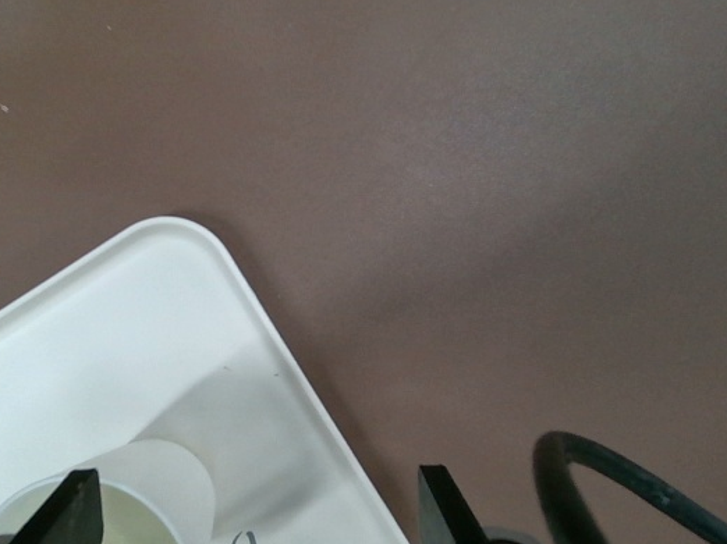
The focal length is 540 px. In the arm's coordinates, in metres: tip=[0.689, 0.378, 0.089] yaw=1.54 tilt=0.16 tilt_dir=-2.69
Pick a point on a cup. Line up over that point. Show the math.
Cup: pixel (156, 489)
Going straight down, the gripper lands at: (284, 413)
Gap right in the picture: about -0.040 m
Gap up in the picture: about -0.013 m
Picture right, in the arm's axes = (cos(yaw), sin(yaw)) = (cos(1.54), sin(1.54)) = (0.031, 1.000)
Picture up, in the arm's axes = (-sin(yaw), cos(yaw)) = (-1.000, 0.031)
Move = gap right * picture right + gap up * picture up = -0.040 * (0.031, 1.000) + (-0.013) * (-1.000, 0.031) = (0.012, -0.040) m
Goal = tip + move = (0.689, 0.378) + (0.012, -0.040) = (0.701, 0.338) m
Distance to move = sqrt(0.012^2 + (-0.040)^2) = 0.042 m
Already lined up (within 0.02 m)? 0.042 >= 0.02, so no
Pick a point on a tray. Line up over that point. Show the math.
Tray: pixel (149, 340)
Going straight down, the gripper lands at: (284, 413)
Gap right in the picture: about -0.063 m
Gap up in the picture: about 0.034 m
Picture right, in the arm's axes = (cos(yaw), sin(yaw)) = (cos(1.54), sin(1.54)) = (0.031, 1.000)
Picture up, in the arm's axes = (-sin(yaw), cos(yaw)) = (-1.000, 0.031)
Move = gap right * picture right + gap up * picture up = -0.063 * (0.031, 1.000) + 0.034 * (-1.000, 0.031) = (-0.036, -0.062) m
Goal = tip + move = (0.689, 0.378) + (-0.036, -0.062) = (0.653, 0.316) m
Distance to move = sqrt((-0.036)^2 + (-0.062)^2) = 0.072 m
Already lined up (within 0.02 m)? 0.072 >= 0.02, so no
